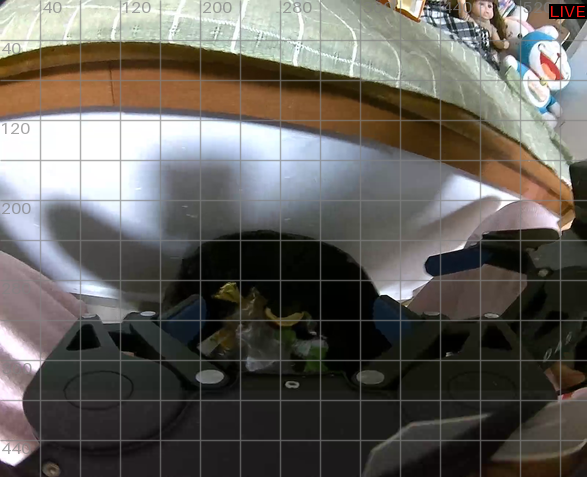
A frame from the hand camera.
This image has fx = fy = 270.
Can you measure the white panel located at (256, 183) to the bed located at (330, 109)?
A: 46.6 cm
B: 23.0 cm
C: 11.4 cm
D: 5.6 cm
C
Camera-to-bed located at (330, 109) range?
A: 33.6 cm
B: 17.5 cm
B
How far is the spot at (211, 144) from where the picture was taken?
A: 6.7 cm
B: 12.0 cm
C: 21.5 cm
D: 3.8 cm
C
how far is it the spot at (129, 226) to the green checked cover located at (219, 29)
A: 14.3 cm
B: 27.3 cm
B
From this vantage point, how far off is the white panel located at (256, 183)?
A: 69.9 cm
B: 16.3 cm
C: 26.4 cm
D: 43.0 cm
C
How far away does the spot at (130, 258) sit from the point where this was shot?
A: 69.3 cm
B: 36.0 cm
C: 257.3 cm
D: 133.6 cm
B
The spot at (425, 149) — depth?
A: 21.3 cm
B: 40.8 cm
A
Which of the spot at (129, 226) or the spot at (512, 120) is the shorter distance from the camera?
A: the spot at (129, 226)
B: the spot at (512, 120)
B
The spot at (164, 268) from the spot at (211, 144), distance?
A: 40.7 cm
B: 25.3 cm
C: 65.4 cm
B
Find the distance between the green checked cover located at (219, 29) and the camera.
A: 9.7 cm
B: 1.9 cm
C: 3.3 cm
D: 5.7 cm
A
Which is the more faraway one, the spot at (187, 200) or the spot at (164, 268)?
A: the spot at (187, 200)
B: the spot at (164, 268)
B
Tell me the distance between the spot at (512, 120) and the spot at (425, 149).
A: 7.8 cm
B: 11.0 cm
B
